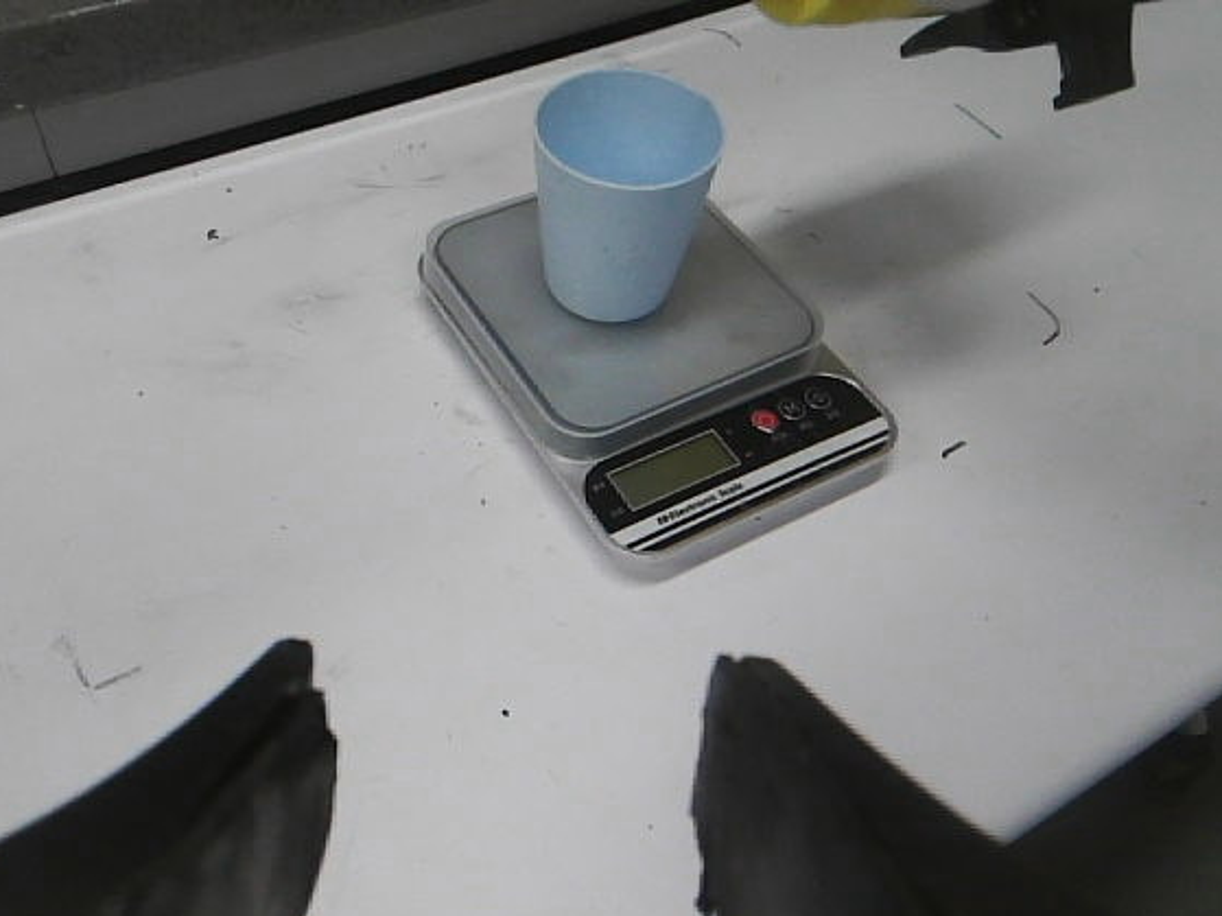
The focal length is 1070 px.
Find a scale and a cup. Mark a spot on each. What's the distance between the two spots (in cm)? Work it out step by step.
Scale: at (742, 353), depth ≈ 46.4 cm
Cup: at (626, 193), depth ≈ 39.5 cm
Difference across the image ≈ 7.6 cm
Depth difference = 46.4 - 39.5 = 6.9 cm
Total distance = sqrt(difference across the image^2 + depth difference^2) = sqrt(7.6^2 + 6.9^2) = 10.3 cm
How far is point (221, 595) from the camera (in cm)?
41.9
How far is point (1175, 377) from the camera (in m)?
0.52
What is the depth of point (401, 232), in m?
0.56
